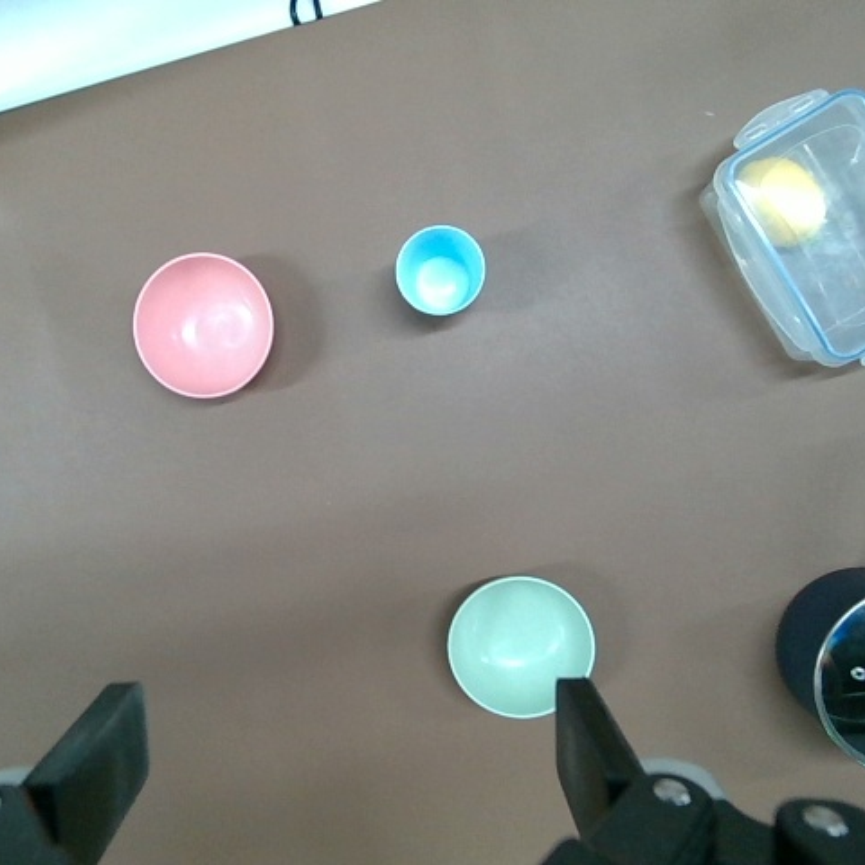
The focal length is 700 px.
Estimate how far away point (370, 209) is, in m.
0.685
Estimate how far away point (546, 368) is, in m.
0.680
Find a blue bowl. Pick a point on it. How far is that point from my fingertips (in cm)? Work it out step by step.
Where the fingertips would meet: pixel (352, 689), depth ≈ 16.4 cm
Blue bowl: pixel (440, 269), depth ≈ 66.4 cm
Ahead = object depth - fingertip depth = 66.4 - 16.4 = 50.0 cm
Right of the fingertips ≈ 5.1 cm
Down from the fingertips ≈ -21.8 cm
Total distance = sqrt(ahead^2 + right^2 + down^2) = sqrt(50.0^2 + 5.1^2 + (-21.8)^2) = 54.8 cm
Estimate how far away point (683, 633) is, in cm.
68.4
